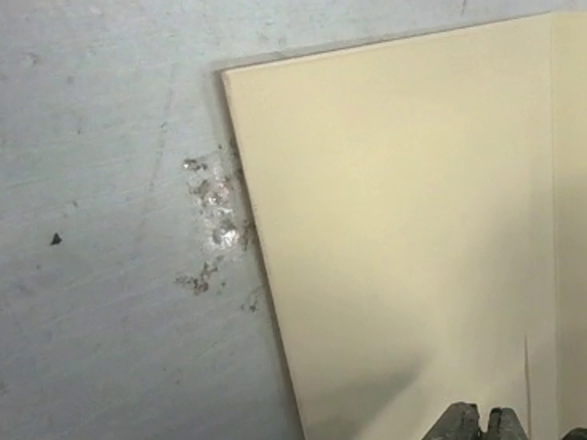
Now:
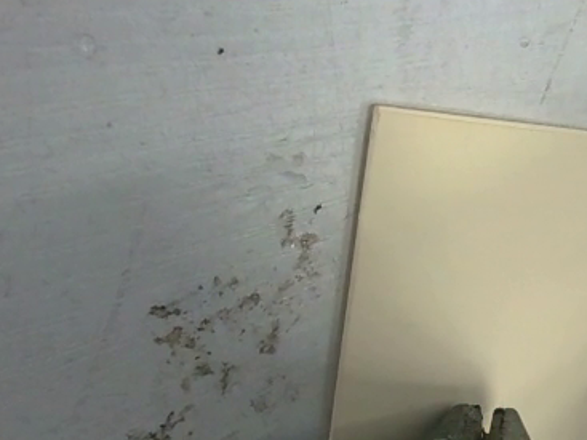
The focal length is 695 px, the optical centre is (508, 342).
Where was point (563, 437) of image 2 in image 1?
[529, 339]
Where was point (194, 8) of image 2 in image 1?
out of view
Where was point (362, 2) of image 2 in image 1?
out of view
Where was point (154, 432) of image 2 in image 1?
[197, 281]
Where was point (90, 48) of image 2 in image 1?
out of view
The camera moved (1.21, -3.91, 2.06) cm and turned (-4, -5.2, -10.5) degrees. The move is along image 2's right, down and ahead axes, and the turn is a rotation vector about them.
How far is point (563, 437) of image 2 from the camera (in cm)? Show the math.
In image 1: (529, 339)
Lens distortion: small
Without the rotation = (529, 339) rotated by (4, 5.2, 10.5) degrees = (597, 300)
Parallax in y = 300 - 437 = -137 px
Pixels from centre = 300 - 342 = -42 px
Depth = (focal length * move down - pixels from centre * move ahead) / parallax = (695 * (-3.91) - (-42) * 2.06) / (-137) = (-2717.45 - (-86.52)) / (-137) = -2630.93 / (-137) = 19.2 cm
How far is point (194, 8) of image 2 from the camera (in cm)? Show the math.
In image 1: out of view, so can't triangulate
Estimated depth: about 7.8 cm
